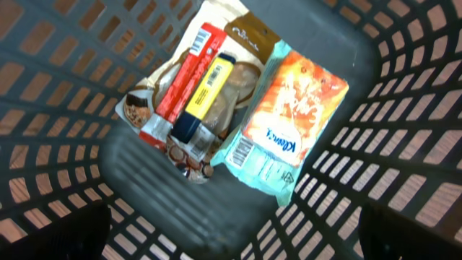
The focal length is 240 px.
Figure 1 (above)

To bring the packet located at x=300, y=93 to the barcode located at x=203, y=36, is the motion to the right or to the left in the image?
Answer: left
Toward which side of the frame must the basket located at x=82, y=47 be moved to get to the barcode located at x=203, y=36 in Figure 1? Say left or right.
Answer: right
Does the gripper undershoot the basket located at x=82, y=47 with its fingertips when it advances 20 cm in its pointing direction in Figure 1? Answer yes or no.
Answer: no
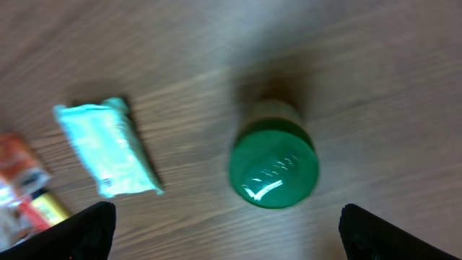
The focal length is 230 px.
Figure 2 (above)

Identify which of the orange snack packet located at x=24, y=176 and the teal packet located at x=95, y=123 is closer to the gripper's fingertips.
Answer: the teal packet
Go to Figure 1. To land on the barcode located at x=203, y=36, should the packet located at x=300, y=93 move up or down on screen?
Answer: up
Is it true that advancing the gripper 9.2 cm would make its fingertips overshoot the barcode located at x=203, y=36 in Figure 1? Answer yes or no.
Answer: no
